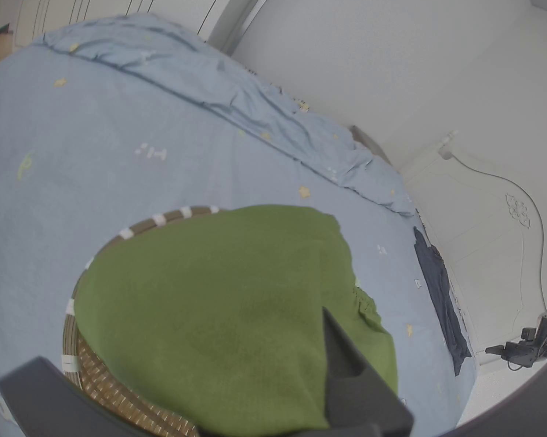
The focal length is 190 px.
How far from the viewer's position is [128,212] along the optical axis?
21.6 centimetres

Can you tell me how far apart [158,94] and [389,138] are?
185.4 cm

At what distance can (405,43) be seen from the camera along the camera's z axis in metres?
0.843

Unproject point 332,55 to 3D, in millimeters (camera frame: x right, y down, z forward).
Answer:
(381, -1152, 1020)

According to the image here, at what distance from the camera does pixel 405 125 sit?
1358mm

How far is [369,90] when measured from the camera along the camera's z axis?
1.192 metres

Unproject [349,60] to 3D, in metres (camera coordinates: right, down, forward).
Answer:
(0.515, -1.145, 1.033)

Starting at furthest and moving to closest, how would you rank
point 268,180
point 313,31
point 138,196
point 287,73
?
point 287,73, point 313,31, point 268,180, point 138,196

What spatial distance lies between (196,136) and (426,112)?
1831mm

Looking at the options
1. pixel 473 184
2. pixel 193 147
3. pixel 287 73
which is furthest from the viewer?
pixel 287 73

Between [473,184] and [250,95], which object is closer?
[250,95]

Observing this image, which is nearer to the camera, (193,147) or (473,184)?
(193,147)

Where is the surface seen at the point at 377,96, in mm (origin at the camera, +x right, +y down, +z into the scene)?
(825, -1001, 1227)

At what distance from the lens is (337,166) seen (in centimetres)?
56.8

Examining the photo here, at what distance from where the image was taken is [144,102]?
0.317 meters

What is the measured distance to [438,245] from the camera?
2.942ft

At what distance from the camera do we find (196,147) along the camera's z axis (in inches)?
13.23

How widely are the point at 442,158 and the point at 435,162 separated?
0.056 m

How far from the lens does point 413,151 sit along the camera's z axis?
48.65 inches

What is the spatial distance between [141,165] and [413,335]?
0.695m

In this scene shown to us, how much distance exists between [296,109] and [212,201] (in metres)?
0.537

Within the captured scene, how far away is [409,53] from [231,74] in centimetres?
147.6

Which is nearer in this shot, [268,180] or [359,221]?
[268,180]
